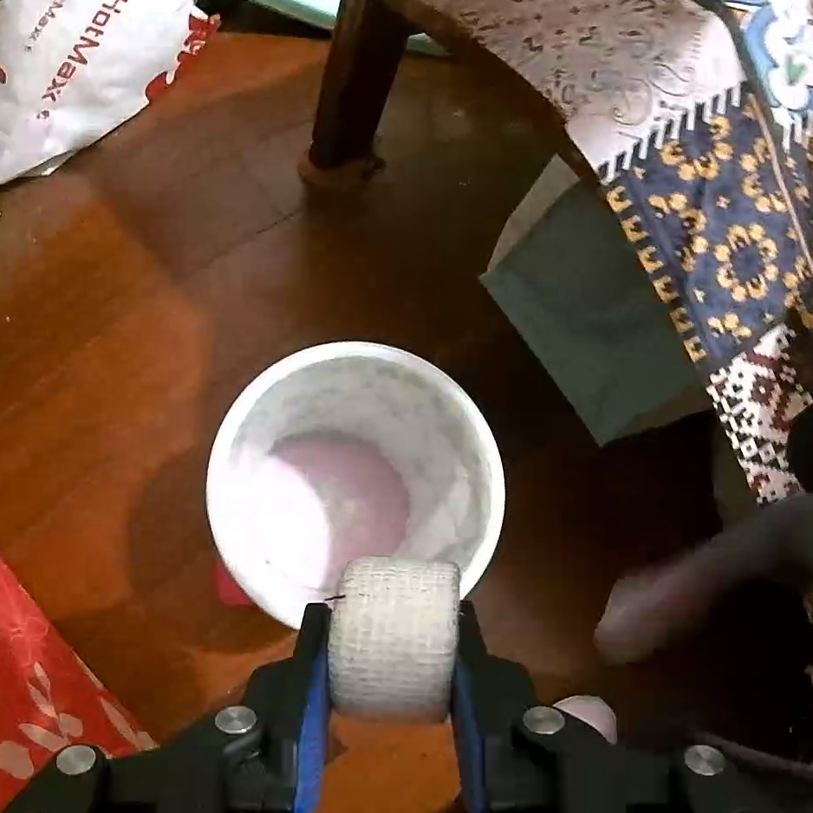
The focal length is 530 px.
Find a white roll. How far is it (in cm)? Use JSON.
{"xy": [392, 640], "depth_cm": 10.0}
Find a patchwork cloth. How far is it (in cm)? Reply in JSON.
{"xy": [791, 304], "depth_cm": 21.6}
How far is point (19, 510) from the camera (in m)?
0.434
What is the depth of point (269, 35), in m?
0.559
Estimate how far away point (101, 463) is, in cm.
46.1
